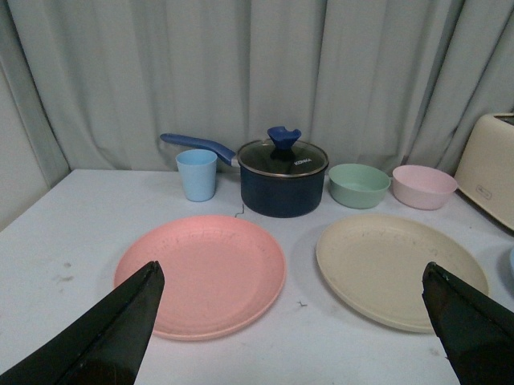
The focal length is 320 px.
What is the remaining forward travel for the fingers to reach the pink plate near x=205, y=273, in cm?
=> 26.0 centimetres
pointing at the pink plate: required horizontal and vertical move
Measure in cm.
=> 8.1 centimetres left / 25.0 centimetres down
